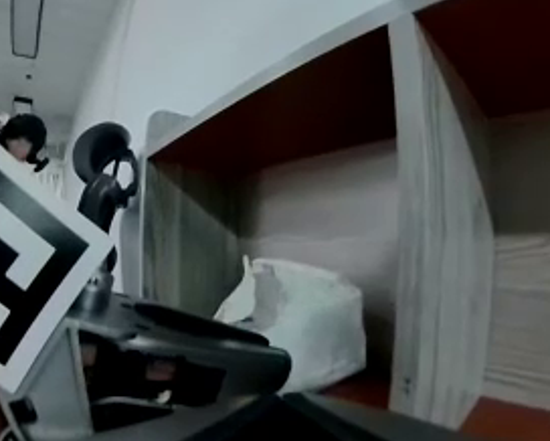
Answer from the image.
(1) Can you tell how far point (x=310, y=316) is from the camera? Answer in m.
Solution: Point (x=310, y=316) sits about 0.200m away.
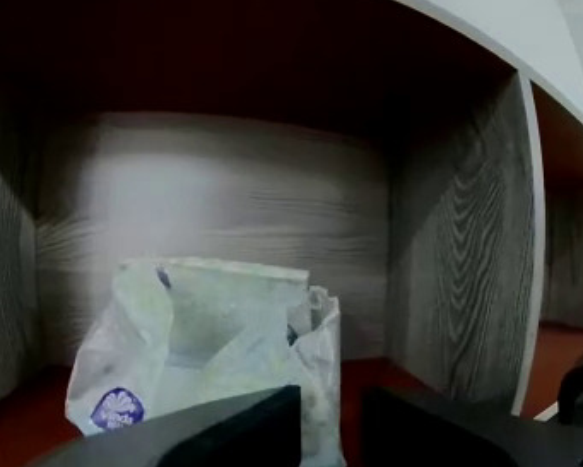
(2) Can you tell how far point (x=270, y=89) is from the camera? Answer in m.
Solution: Point (x=270, y=89) sits about 0.162m away.
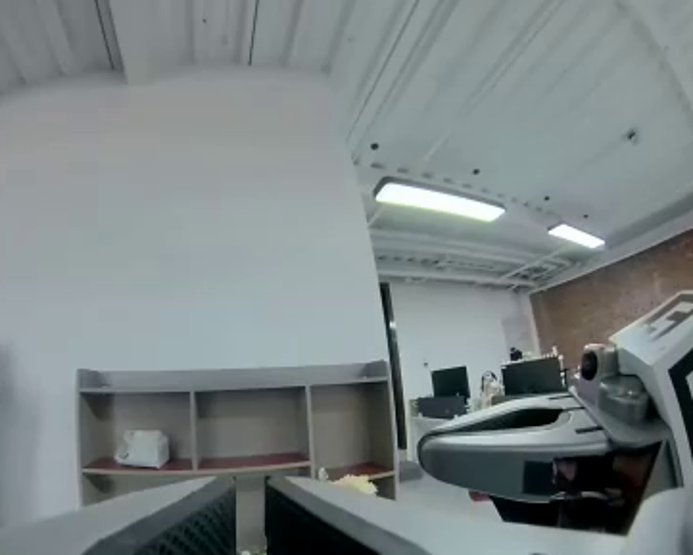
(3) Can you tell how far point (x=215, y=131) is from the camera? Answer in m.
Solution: Point (x=215, y=131) sits about 1.112m away.
